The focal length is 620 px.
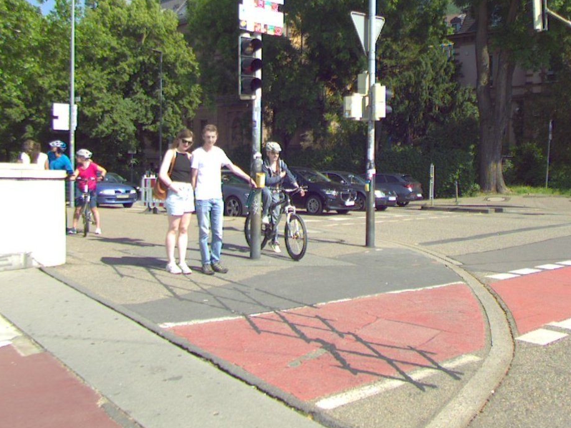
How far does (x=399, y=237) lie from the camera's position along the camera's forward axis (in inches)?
524

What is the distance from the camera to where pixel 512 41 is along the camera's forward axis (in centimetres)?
2726

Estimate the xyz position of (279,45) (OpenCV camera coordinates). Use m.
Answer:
(-0.30, -8.26, 30.95)

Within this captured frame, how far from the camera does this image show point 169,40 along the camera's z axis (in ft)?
164

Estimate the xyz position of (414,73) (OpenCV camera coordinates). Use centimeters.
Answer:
(915, -959, 4329)

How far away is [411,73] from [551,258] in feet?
112

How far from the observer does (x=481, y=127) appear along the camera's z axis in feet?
96.7

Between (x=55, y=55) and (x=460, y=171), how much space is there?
68.3 feet

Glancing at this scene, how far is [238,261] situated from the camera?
8746 mm

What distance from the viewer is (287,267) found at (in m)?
8.45

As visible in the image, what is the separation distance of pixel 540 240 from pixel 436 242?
2288mm

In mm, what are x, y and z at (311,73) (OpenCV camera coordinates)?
(1442, -7365, 33096)

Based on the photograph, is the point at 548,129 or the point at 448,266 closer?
the point at 448,266

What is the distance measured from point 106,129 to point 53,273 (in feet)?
128

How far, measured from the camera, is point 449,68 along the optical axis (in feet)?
140

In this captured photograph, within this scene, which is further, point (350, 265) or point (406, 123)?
point (406, 123)

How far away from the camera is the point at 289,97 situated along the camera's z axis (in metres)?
31.4

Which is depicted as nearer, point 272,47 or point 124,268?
point 124,268

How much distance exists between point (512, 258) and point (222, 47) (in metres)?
25.3

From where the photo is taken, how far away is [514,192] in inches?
1130

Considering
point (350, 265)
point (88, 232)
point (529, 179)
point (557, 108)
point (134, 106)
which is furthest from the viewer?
point (134, 106)

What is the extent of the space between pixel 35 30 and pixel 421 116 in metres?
25.4

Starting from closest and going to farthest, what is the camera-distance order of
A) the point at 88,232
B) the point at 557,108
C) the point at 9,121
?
1. the point at 88,232
2. the point at 557,108
3. the point at 9,121
